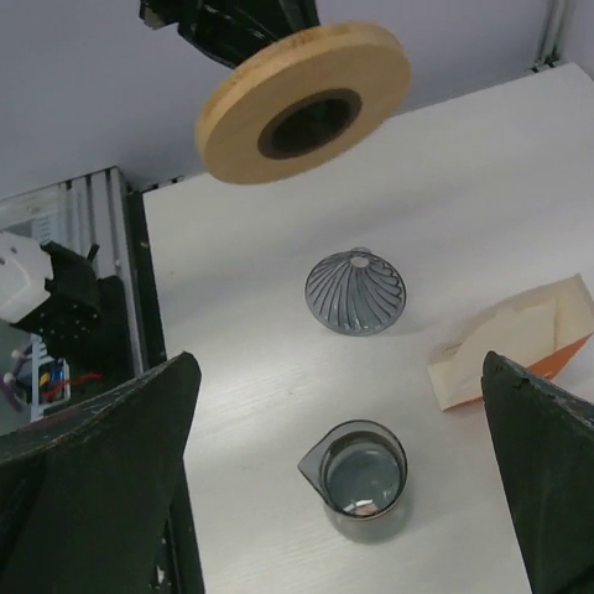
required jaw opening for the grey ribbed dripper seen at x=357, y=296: 10.5 cm.
